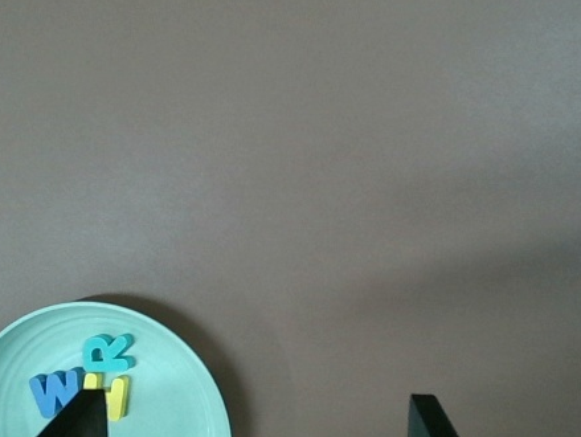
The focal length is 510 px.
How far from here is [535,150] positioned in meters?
0.34

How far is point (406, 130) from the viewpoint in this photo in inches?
13.78

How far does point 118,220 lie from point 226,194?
0.271ft

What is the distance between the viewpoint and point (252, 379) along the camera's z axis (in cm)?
36.6

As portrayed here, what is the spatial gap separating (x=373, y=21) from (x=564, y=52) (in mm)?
128

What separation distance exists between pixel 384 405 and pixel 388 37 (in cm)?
25.5

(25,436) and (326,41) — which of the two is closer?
(326,41)

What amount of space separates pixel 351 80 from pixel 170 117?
13.0 centimetres

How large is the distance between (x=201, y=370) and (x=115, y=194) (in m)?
0.14

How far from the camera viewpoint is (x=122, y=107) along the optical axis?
36.8 centimetres

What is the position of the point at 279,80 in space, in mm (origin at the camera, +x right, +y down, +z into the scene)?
(-7, -96, 357)

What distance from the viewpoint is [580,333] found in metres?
0.34

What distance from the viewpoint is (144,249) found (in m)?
0.37

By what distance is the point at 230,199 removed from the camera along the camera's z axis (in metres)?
0.36

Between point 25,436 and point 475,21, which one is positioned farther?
point 25,436

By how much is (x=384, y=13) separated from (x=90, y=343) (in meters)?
0.31

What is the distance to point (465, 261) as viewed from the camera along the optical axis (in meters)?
0.35

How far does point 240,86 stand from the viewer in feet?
1.18

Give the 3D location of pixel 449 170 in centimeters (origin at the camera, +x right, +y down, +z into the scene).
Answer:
(10.8, -3.3, 34.8)

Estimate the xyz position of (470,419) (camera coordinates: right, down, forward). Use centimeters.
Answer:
(12.5, 13.9, 35.3)

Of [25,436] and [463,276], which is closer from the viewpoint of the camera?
[463,276]
